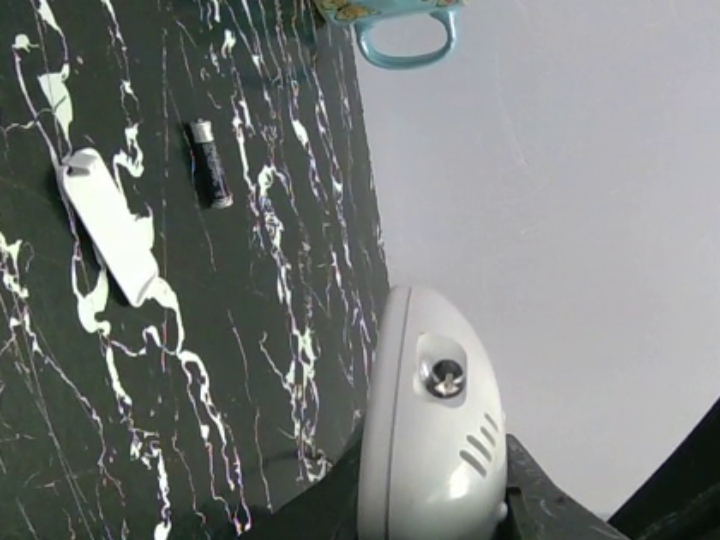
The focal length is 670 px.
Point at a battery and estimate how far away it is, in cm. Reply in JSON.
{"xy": [218, 191], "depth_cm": 33.7}
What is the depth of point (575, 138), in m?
0.677
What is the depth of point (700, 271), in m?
0.704
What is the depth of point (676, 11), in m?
0.626
